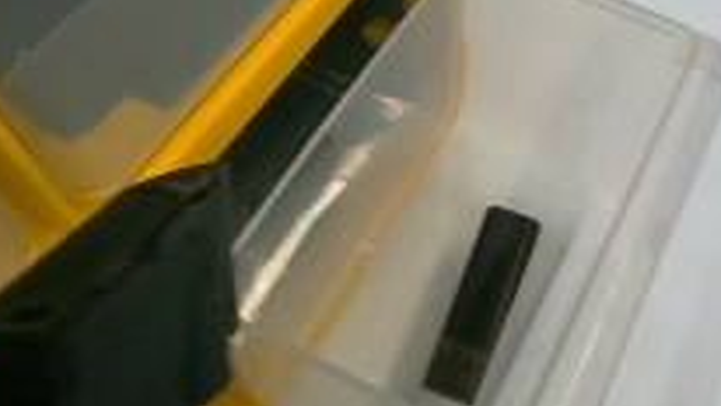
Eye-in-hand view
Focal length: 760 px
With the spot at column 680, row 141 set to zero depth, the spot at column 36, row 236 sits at -2.9 centimetres.
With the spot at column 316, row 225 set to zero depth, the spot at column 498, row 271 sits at 3.2 centimetres.
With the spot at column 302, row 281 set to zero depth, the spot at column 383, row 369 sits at 4.0 centimetres.
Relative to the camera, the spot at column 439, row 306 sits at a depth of 25.8 centimetres.
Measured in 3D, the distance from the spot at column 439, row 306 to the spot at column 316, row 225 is 7.6 centimetres.
